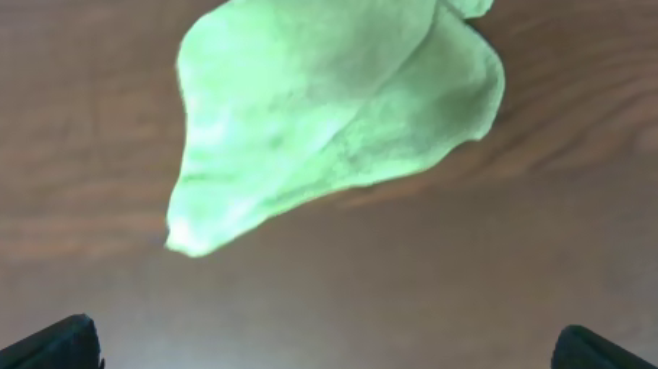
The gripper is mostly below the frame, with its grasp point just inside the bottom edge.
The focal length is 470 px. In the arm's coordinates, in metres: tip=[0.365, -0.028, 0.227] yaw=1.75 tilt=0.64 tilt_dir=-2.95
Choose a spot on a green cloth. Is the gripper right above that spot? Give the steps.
Green cloth: at (342, 74)
Where the gripper would land: (327, 306)
Error right in the picture: about 0.008 m
Error up in the picture: about 0.159 m
Picture right, in the arm's axes = (cos(yaw), sin(yaw)) = (cos(1.75), sin(1.75)) = (-0.178, 0.984)
Picture up, in the arm's axes = (-sin(yaw), cos(yaw)) = (-0.984, -0.178)
Move = error right * picture right + error up * picture up = 0.008 * (-0.178, 0.984) + 0.159 * (-0.984, -0.178) = (-0.158, -0.020) m
New position = tip + move = (0.365, -0.028) + (-0.158, -0.020) = (0.207, -0.048) m
Length of the move = sqrt((-0.158)^2 + (-0.020)^2) = 0.159 m
Lined up (within 0.02 m)? 0.159 >= 0.02, so no
